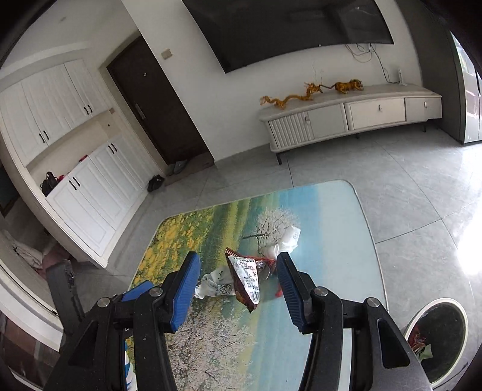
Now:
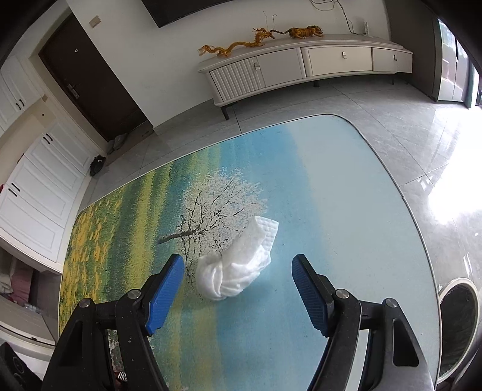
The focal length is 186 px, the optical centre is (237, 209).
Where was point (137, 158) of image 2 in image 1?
[197, 186]
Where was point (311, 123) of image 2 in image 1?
[330, 184]
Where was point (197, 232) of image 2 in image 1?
[266, 234]
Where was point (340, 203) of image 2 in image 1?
[334, 226]
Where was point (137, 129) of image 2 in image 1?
[197, 158]
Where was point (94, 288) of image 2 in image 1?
hidden
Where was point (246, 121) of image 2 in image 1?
[296, 168]
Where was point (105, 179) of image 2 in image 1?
[162, 197]
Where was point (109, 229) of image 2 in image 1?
[203, 230]
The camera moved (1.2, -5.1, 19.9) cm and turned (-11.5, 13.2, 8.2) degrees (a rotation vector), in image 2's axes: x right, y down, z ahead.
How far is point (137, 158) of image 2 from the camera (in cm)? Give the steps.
Same point in image 1: (197, 186)
Lens distortion: too large to triangulate
Depth by eye: about 138.3 cm
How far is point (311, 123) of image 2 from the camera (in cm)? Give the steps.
Same point in image 1: (330, 184)
Lens distortion: too large to triangulate
Depth by eye: about 20.4 cm
